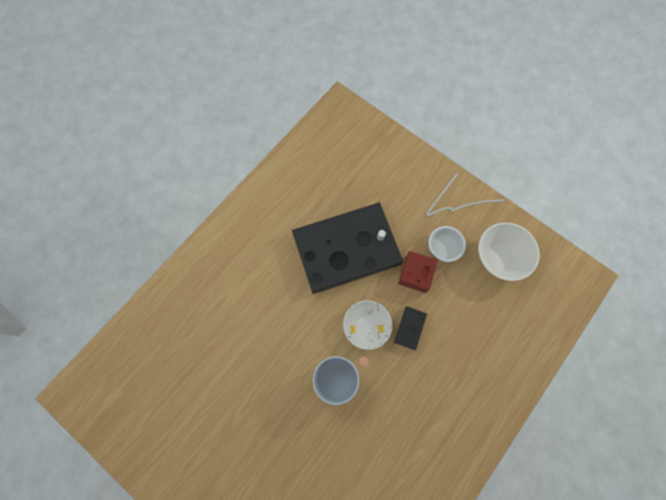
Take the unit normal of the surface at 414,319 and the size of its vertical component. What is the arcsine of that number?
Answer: 90°
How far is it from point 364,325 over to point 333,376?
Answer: 5 inches
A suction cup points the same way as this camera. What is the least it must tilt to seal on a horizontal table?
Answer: 16°
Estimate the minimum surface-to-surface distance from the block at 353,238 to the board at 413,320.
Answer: 4 inches
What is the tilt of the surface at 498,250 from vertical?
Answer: 89°
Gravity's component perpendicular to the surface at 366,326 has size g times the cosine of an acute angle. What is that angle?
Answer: 0°
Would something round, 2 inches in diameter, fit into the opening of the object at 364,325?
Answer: Yep
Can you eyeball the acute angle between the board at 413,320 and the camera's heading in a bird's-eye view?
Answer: 20°
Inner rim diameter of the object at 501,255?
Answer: 5 inches
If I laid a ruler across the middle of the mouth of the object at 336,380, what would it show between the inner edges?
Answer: 3 inches
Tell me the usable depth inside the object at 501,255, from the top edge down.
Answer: 2 inches
